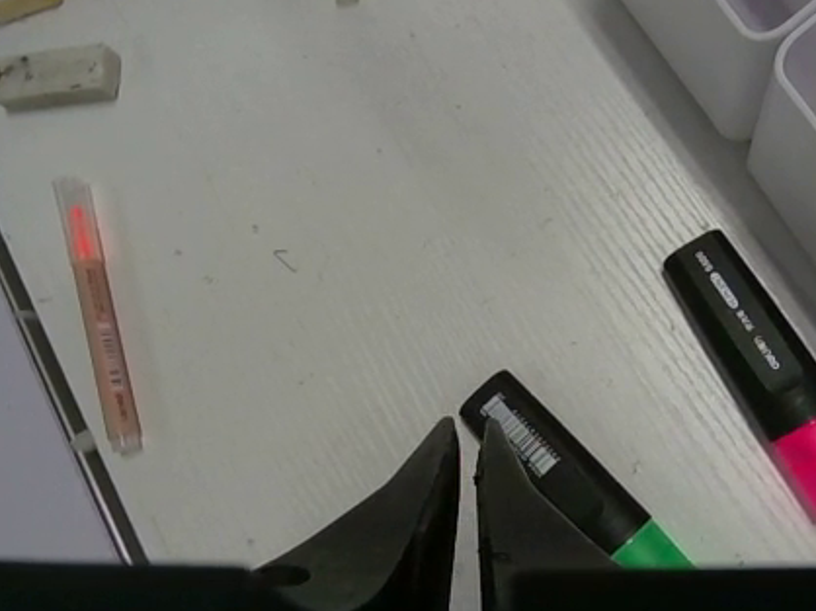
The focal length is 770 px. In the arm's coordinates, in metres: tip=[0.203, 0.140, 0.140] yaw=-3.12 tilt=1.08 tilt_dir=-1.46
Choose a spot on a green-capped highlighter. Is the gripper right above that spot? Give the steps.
Green-capped highlighter: at (563, 469)
Spot straight below the gripper: (538, 463)
Offset right in the image ≈ 0.008 m
Offset up in the image ≈ -0.002 m
Image right, in the arm's axes = (cos(yaw), sin(yaw)) = (cos(-3.12), sin(-3.12)) = (-1.000, -0.022)
Image up, in the arm's axes = (-sin(yaw), cos(yaw)) = (0.022, -1.000)
Move = offset right × image right + offset up × image up = 0.008 × (-1.000, -0.022) + (-0.002) × (0.022, -1.000) = (-0.008, 0.002) m
Target = tip + move = (0.203, 0.140) + (-0.008, 0.002) = (0.195, 0.142) m
Length of the move = √((-0.008)² + 0.002²) = 0.008 m
Lined up (within 0.02 m)? 0.008 < 0.02, so yes
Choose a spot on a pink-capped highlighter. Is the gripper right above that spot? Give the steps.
Pink-capped highlighter: at (777, 375)
Spot straight below the gripper: (538, 463)
Offset right in the image ≈ 0.080 m
Offset up in the image ≈ 0.028 m
Image right, in the arm's axes = (cos(yaw), sin(yaw)) = (cos(-3.12), sin(-3.12)) = (-1.000, -0.022)
Image up, in the arm's axes = (-sin(yaw), cos(yaw)) = (0.022, -1.000)
Move = offset right × image right + offset up × image up = 0.080 × (-1.000, -0.022) + 0.028 × (0.022, -1.000) = (-0.079, -0.030) m
Target = tip + move = (0.203, 0.140) + (-0.079, -0.030) = (0.124, 0.110) m
Length of the move = √((-0.079)² + (-0.030)²) = 0.085 m
Lined up (within 0.02 m)? 0.085 ≥ 0.02, so no
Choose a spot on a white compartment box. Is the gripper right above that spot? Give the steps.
White compartment box: at (764, 147)
Spot straight below the gripper: (538, 463)
Offset right in the image ≈ 0.077 m
Offset up in the image ≈ 0.101 m
Image right, in the arm's axes = (cos(yaw), sin(yaw)) = (cos(-3.12), sin(-3.12)) = (-1.000, -0.022)
Image up, in the arm's axes = (-sin(yaw), cos(yaw)) = (0.022, -1.000)
Move = offset right × image right + offset up × image up = 0.077 × (-1.000, -0.022) + 0.101 × (0.022, -1.000) = (-0.075, -0.103) m
Target = tip + move = (0.203, 0.140) + (-0.075, -0.103) = (0.128, 0.037) m
Length of the move = √((-0.075)² + (-0.103)²) = 0.127 m
Lined up (within 0.02 m)? 0.127 ≥ 0.02, so no
